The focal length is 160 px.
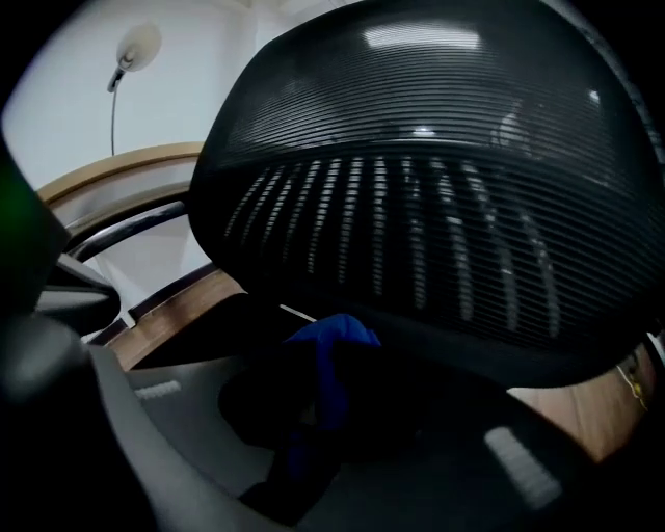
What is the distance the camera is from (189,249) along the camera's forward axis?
3.155 feet

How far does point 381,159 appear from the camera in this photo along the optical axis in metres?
0.085

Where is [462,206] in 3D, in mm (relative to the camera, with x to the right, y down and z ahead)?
(70, -29, 65)

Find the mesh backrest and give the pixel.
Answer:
(425, 187)

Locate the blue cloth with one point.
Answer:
[326, 350]

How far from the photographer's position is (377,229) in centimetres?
9.8

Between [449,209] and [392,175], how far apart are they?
39 millimetres

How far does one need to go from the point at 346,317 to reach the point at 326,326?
18mm

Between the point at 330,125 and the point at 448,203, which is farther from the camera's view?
the point at 330,125

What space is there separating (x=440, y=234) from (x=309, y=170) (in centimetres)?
10.3

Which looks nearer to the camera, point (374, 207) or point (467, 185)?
point (467, 185)

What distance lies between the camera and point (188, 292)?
0.932 metres

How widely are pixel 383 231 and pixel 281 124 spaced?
13.5cm

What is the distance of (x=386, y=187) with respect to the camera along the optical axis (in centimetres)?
8.8

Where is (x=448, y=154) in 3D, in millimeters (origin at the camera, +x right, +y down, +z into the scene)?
(65, -59, 63)

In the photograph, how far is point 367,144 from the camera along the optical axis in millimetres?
87

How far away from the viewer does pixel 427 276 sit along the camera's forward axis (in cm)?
8.7

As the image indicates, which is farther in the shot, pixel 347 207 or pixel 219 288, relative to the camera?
pixel 219 288

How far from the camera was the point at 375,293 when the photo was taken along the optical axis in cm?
11.4
